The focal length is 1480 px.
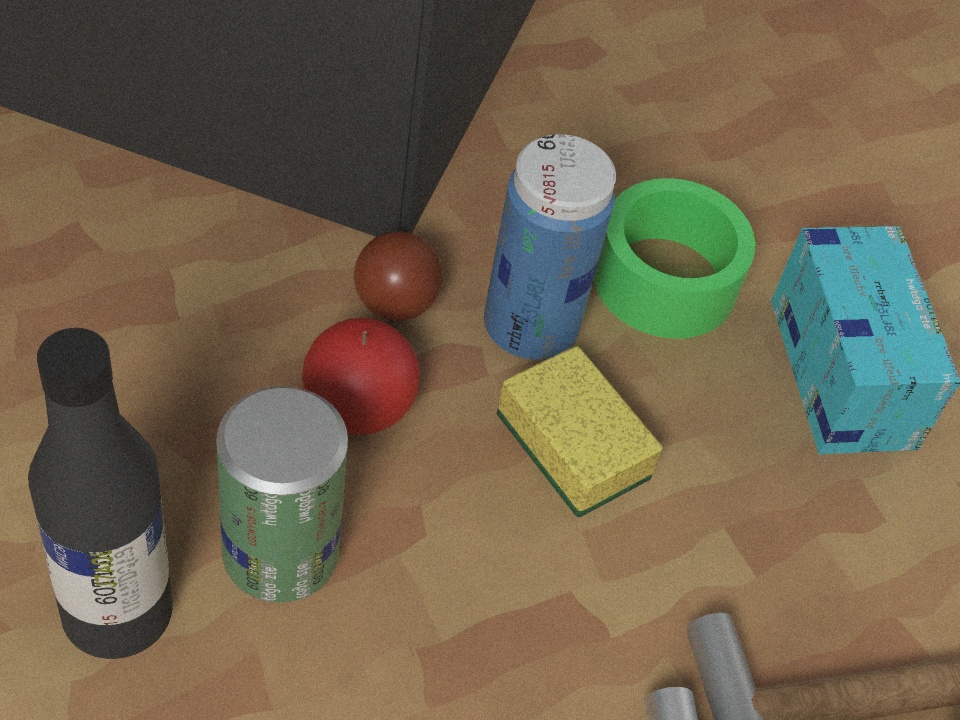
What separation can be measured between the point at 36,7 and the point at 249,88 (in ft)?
0.485

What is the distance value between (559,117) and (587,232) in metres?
0.258

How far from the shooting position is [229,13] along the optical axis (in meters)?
0.887

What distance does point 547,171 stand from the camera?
843mm

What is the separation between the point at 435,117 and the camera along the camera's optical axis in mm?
945

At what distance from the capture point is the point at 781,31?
1174 millimetres

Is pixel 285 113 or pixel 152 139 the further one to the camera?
pixel 152 139

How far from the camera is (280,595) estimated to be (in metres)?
0.812

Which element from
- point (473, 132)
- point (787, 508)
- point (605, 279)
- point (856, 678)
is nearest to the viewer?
point (856, 678)

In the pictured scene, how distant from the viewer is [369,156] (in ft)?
3.080

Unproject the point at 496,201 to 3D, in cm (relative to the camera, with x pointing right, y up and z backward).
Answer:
(1.1, 11.0, -102.7)

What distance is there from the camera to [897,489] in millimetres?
919

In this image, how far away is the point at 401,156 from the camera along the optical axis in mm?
929

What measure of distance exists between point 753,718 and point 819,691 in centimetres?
4.3

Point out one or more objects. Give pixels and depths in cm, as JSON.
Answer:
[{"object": "ball", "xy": [398, 276], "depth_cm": 91.1}, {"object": "sponge", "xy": [578, 430], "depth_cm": 87.4}]

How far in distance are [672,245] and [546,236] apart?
0.648ft

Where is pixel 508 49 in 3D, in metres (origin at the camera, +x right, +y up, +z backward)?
(0.022, 0.235, -1.119)

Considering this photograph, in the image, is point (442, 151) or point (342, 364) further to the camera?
point (442, 151)
